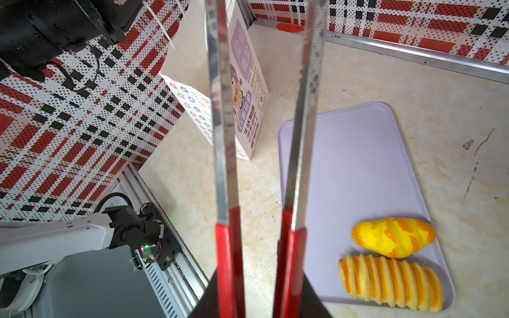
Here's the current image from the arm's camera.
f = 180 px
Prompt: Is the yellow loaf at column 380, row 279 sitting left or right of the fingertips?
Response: right

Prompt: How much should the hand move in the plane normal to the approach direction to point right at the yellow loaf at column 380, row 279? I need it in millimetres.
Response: right 205, down 217

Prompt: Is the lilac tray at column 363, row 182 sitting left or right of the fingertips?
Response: right

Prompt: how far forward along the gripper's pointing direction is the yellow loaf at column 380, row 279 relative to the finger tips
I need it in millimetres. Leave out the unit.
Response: 112

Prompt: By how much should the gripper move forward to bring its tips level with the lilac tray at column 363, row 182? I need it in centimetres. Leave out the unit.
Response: 25.5

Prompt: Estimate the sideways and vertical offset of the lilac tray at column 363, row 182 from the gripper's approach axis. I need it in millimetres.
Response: right 230, down 135

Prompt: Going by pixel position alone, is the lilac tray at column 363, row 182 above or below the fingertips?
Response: above

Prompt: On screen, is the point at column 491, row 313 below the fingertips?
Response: yes

